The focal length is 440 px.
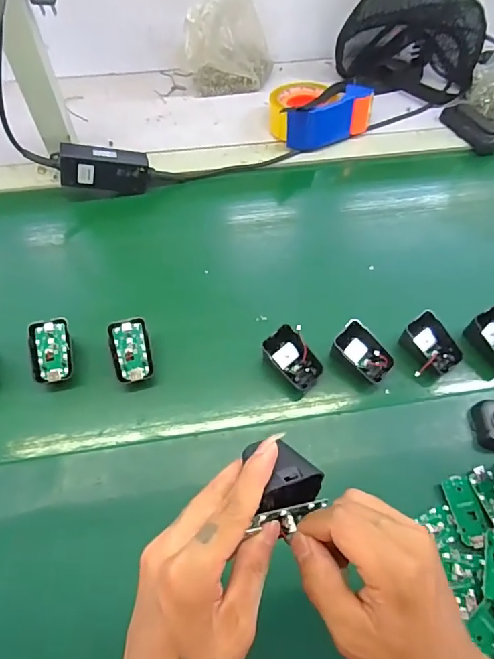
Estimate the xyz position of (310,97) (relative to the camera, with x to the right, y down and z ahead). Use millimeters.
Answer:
(101, -366, 694)

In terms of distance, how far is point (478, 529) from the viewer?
420mm

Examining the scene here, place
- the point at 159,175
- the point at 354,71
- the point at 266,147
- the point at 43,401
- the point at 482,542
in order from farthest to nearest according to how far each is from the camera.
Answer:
the point at 354,71 > the point at 266,147 > the point at 159,175 > the point at 43,401 > the point at 482,542

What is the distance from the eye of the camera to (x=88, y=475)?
0.431m

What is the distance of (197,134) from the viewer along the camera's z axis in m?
0.721

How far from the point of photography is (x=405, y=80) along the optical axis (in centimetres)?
81.3

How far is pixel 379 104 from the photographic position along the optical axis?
2.532 feet

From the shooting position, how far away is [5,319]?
24.65 inches

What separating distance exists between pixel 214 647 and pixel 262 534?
5.9 cm

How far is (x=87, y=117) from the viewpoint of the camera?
746 mm

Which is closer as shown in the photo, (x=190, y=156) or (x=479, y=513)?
(x=479, y=513)

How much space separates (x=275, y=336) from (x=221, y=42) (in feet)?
1.702

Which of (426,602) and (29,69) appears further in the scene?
(29,69)

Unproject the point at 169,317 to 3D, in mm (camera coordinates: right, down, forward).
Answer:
(-128, -21, 731)

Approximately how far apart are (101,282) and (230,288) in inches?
8.15

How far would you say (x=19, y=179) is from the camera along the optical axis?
0.660 meters

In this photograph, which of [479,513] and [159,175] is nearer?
[479,513]

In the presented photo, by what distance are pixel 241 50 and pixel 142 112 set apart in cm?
19.9

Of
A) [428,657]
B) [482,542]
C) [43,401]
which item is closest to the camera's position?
[428,657]

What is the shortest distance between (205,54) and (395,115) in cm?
33.7

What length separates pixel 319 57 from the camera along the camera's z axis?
853mm

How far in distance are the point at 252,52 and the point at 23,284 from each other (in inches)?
21.32

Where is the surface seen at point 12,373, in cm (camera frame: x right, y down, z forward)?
(-27.2, 5.1, 51.0)
